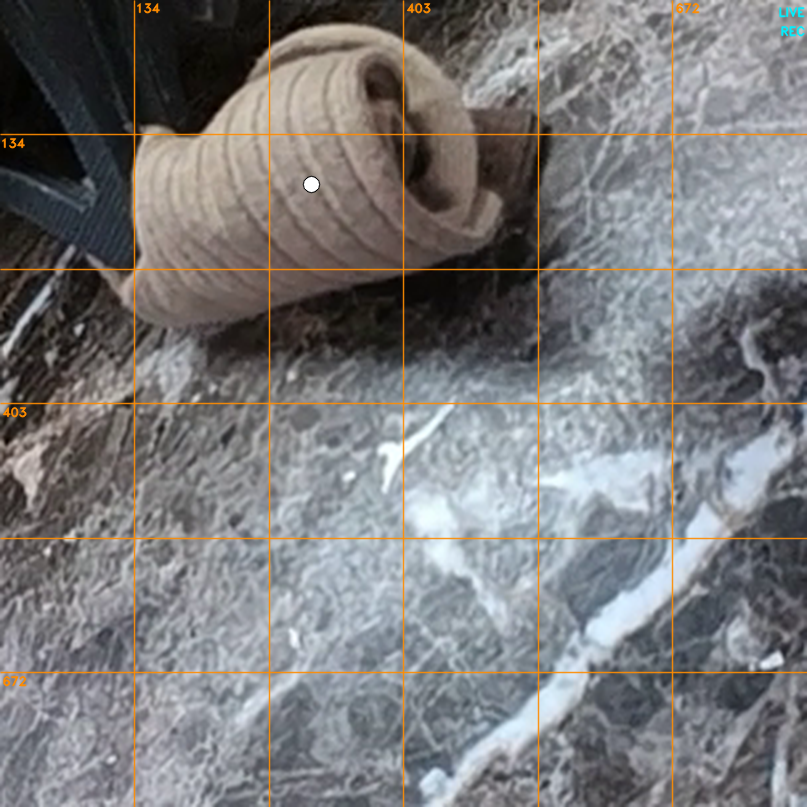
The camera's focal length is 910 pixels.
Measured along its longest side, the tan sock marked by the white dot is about 72 mm.
